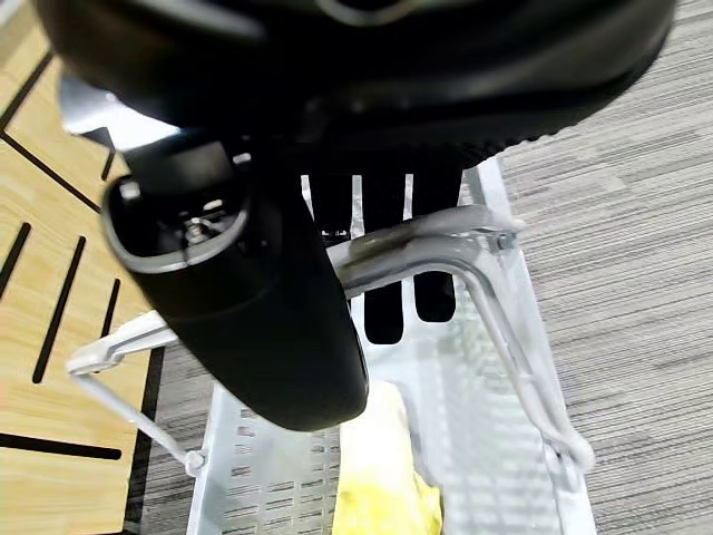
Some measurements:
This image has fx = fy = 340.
### camera to the spot at [417, 425] distance pls
Options: 199 millimeters | 329 millimeters
329 millimeters

### Is the camera closer to the spot at [299, 363] than to the spot at [668, 291]?
Options: No | Yes
Yes

### What's the distance from my viewpoint to the spot at [664, 163]?
Options: 1240 millimeters | 734 millimeters
734 millimeters

### Range to the spot at [484, 303]?
Options: 176 millimeters | 338 millimeters | 92 millimeters | 649 millimeters
92 millimeters

### Depth reading at the spot at [237, 428]?
Options: 288 millimeters | 458 millimeters
288 millimeters

### How far is the spot at [338, 362] from where the picture was taken?
Options: 102 millimeters | 72 millimeters
72 millimeters

### How far do you reckon the spot at [338, 362] is from the spot at [237, 428]?
Options: 261 millimeters | 1120 millimeters | 126 millimeters | 541 millimeters
261 millimeters

